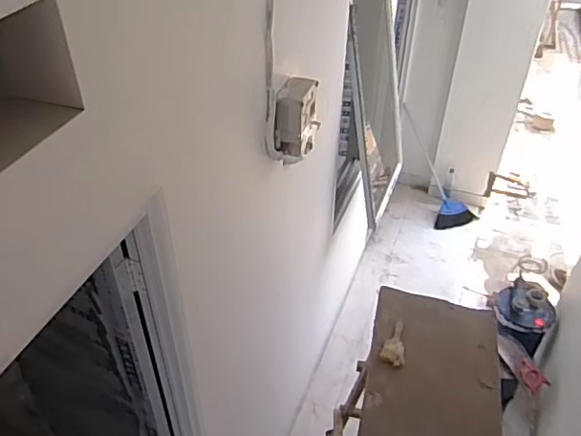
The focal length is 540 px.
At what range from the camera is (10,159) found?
2.155 ft

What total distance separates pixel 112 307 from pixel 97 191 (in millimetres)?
439

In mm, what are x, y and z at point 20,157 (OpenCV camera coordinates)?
(-356, -81, 668)

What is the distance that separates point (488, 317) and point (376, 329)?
1.231 feet

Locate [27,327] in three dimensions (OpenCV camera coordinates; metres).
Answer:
(-0.391, 0.160, 0.761)

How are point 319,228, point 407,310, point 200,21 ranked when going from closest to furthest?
point 200,21 < point 407,310 < point 319,228

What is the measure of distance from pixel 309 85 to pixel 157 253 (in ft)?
2.360

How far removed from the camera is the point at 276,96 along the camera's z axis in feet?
4.804

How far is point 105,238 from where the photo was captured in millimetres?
916

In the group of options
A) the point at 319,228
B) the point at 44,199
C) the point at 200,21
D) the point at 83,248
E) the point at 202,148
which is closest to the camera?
the point at 44,199

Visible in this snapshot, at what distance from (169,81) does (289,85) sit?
0.363 meters

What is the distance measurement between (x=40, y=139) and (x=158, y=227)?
1.282 feet

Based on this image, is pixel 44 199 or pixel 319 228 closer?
pixel 44 199

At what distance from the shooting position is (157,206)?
103.7cm

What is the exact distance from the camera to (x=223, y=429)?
2.206 m

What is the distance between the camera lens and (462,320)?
6.198 feet

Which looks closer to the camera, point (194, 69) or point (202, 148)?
point (194, 69)

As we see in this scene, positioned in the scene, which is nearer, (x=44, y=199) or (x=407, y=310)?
(x=44, y=199)

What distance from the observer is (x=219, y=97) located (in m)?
1.406

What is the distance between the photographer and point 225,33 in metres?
1.314

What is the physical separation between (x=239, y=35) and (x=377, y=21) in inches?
55.25

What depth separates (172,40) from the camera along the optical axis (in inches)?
49.40

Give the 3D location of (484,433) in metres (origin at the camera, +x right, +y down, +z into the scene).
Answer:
(0.528, 0.597, 1.606)
